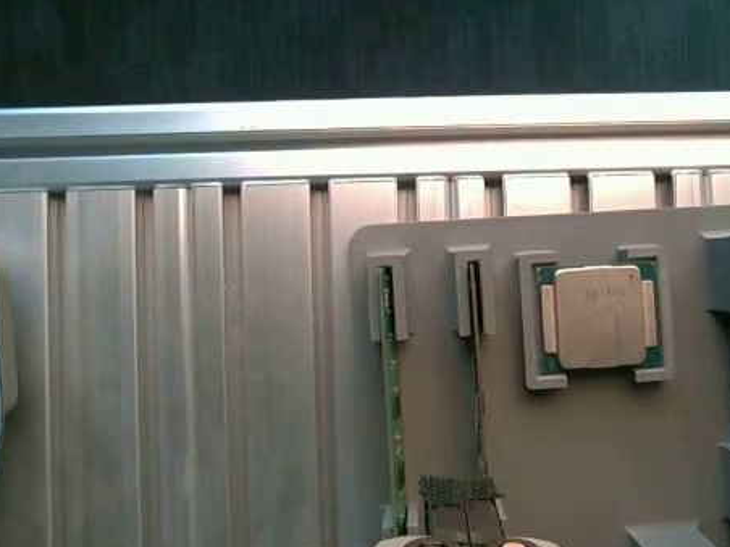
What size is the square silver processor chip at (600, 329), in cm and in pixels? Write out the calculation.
Real size ≈ 4.3 cm
Endpoints: (597, 266), (603, 366)
Size in the image = sqrt((603 - 597)^2 + (366 - 266)^2) = 100 px
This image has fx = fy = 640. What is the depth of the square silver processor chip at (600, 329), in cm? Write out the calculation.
Distance from the camera = focal length * real size / size in the image = 640 * 4.3 / 100 = 27.5 cm
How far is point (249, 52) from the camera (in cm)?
113.8
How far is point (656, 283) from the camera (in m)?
0.28
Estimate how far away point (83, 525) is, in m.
0.28
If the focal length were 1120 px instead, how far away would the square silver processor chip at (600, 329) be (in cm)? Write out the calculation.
Distance from the camera = focal length * real size / size in the image = 1120 * 4.3 / 100 = 48.2 cm
